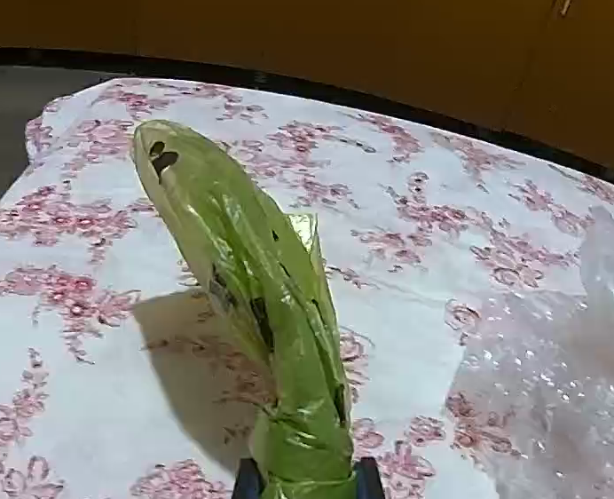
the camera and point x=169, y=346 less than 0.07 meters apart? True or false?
False.
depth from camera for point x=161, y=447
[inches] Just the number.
5.9
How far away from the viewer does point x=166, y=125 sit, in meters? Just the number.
0.151
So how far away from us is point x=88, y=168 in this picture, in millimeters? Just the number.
259
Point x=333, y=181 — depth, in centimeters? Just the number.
28.4
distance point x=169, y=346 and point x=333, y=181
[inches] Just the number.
5.4
